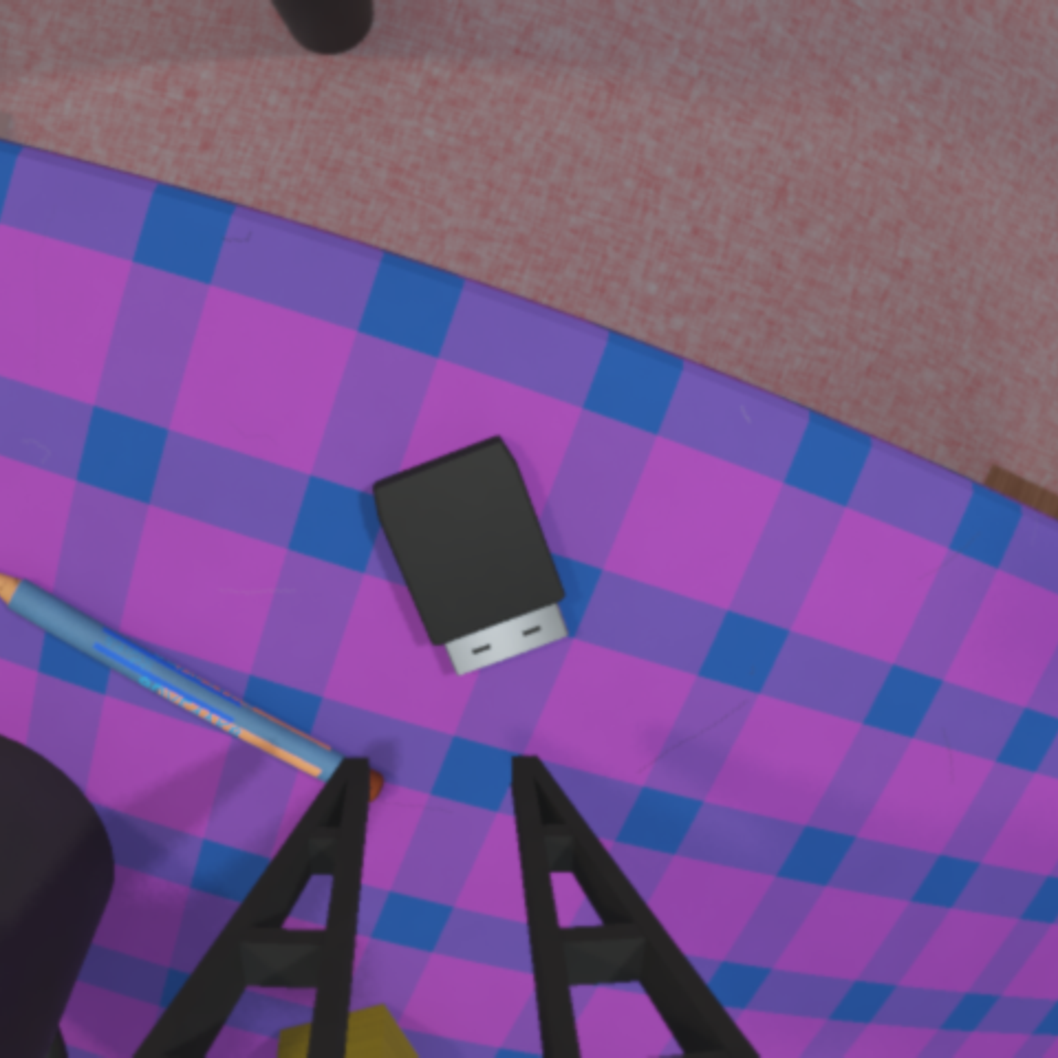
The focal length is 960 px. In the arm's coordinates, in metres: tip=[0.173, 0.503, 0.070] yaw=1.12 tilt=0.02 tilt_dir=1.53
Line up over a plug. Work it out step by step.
Plug: pixel (472, 554)
Spot straight below the gripper: (434, 649)
Offset right in the picture ≈ 0.008 m
Offset up in the picture ≈ 0.025 m
Picture right, in the arm's axes = (cos(yaw), sin(yaw)) = (cos(1.12), sin(1.12)) = (0.436, 0.900)
Picture up, in the arm's axes = (-sin(yaw), cos(yaw)) = (-0.900, 0.436)
Move = offset right · picture right + offset up · picture up = 0.008 · (0.436, 0.900) + 0.025 · (-0.900, 0.436) = (-0.019, 0.018) m
New position = tip + move = (0.173, 0.503) + (-0.019, 0.018) = (0.154, 0.521) m
Distance to move = √((-0.019)² + 0.018²) = 0.026 m
Already lined up (within 0.02 m)? 0.026 ≥ 0.02, so no
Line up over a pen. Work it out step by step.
Pen: pixel (168, 677)
Spot straight below the gripper: (434, 649)
Offset right in the picture ≈ -0.058 m
Offset up in the picture ≈ -0.002 m
Picture right, in the arm's axes = (cos(yaw), sin(yaw)) = (cos(1.12), sin(1.12)) = (0.436, 0.900)
Picture up, in the arm's axes = (-sin(yaw), cos(yaw)) = (-0.900, 0.436)
Move = offset right · picture right + offset up · picture up = -0.058 · (0.436, 0.900) + (-0.002) · (-0.900, 0.436) = (-0.023, -0.053) m
New position = tip + move = (0.173, 0.503) + (-0.023, -0.053) = (0.150, 0.450) m
Distance to move = √((-0.023)² + (-0.053)²) = 0.058 m
Already lined up (within 0.02 m)? 0.058 ≥ 0.02, so no
